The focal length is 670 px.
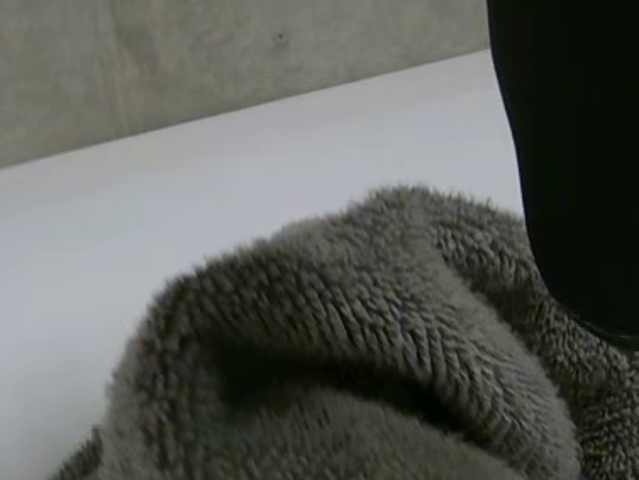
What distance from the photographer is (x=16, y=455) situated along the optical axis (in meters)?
0.287

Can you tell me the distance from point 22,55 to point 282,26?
12.10 inches

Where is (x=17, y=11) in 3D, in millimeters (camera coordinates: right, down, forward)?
(-308, -234, 638)

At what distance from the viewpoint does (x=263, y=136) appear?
688 millimetres

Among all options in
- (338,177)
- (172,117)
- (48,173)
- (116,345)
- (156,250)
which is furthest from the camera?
(172,117)

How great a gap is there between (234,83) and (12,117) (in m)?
0.260

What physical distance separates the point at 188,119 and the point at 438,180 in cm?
35.8

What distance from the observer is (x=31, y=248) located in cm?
48.9

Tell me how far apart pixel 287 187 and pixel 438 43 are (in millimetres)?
486

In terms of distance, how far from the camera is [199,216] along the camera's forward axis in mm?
514

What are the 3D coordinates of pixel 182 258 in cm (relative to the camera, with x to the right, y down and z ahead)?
(-9.4, 1.3, 45.1)

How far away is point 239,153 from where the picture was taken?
2.106 feet

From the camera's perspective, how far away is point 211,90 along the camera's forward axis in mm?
779

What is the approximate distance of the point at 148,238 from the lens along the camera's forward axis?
19.12 inches

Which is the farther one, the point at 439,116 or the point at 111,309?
the point at 439,116

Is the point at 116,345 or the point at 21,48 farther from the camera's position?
the point at 21,48

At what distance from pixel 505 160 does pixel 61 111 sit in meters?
0.460

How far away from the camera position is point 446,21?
92.5 cm

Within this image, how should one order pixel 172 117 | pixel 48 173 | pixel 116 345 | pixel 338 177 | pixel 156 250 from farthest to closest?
pixel 172 117
pixel 48 173
pixel 338 177
pixel 156 250
pixel 116 345

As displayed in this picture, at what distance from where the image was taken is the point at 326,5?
32.23 inches

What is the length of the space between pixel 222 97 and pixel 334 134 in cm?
19.3

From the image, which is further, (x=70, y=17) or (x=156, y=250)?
(x=70, y=17)

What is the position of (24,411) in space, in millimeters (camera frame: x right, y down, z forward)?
(-142, 83, 314)
